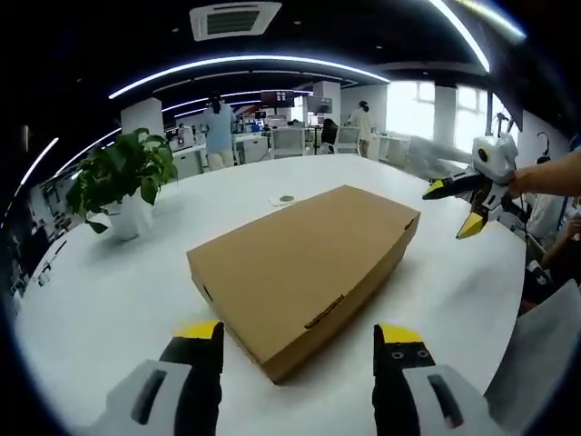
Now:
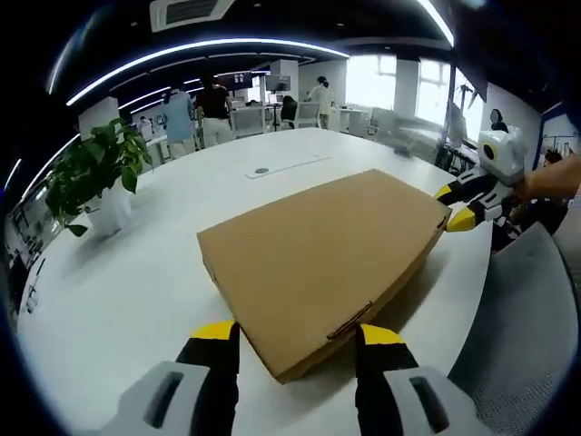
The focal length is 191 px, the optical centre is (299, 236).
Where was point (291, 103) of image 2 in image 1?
[332, 126]
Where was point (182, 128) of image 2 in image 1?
[222, 140]
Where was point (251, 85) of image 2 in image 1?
[293, 105]
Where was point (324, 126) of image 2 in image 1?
[363, 153]
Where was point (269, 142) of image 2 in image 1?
[303, 165]
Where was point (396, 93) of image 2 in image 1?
[435, 121]
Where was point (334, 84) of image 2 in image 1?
[375, 110]
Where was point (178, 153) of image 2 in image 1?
[215, 165]
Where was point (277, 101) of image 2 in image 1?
[318, 123]
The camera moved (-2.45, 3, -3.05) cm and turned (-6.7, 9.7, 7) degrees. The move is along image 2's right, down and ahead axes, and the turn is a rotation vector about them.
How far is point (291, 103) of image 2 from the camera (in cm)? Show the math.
In image 1: (332, 126)
Lens distortion: too large to triangulate
Depth ~ 258.7 cm
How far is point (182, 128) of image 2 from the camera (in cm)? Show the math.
In image 1: (222, 140)
Lens distortion: too large to triangulate
Depth ~ 186.4 cm
